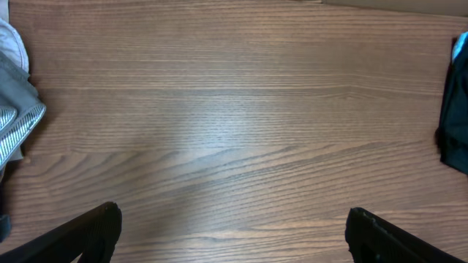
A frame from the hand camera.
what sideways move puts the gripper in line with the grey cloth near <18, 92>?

Maybe 22.5 centimeters left.

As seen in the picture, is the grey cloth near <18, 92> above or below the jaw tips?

In the picture, the grey cloth near <18, 92> is above the jaw tips.

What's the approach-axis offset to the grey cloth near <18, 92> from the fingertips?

The grey cloth near <18, 92>: 16.7 centimeters.

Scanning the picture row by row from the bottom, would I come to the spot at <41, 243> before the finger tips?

Yes.

